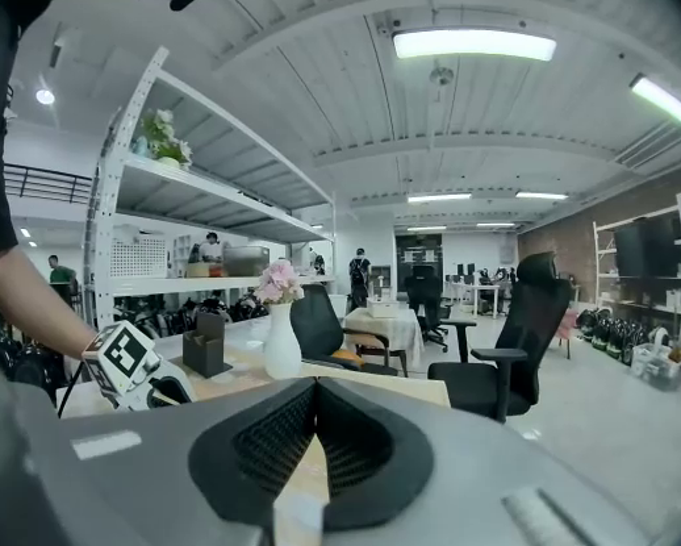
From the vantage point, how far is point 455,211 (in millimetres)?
4541

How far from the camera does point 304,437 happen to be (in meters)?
0.088

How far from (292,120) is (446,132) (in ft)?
6.546

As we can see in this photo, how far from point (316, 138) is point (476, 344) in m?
3.722

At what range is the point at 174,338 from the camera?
3.131ft

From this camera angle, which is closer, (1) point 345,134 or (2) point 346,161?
(1) point 345,134

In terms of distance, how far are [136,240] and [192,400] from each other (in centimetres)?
86.2

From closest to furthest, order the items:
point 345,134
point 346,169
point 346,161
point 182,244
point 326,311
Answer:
1. point 326,311
2. point 345,134
3. point 346,161
4. point 346,169
5. point 182,244

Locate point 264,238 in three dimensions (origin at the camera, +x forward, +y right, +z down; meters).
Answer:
(1.938, -0.773, -0.358)

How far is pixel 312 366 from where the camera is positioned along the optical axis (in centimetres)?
55.0

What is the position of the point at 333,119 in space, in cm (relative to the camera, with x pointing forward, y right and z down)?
(208.1, -4.4, -186.6)

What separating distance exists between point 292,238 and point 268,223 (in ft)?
2.162

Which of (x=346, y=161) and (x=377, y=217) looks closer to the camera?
(x=346, y=161)

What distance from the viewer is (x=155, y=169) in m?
0.480

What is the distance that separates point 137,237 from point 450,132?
335.8cm

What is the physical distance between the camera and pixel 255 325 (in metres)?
1.543

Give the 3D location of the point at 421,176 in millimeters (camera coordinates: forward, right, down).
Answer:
(3511, 1560, -1814)

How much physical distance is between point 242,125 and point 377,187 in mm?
3567

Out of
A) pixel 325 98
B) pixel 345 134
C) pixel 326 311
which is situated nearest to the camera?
pixel 326 311

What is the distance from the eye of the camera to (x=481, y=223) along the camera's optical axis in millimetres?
4419

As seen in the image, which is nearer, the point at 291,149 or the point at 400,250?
the point at 291,149

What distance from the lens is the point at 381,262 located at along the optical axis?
484.2cm

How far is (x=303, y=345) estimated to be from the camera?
39.30 inches
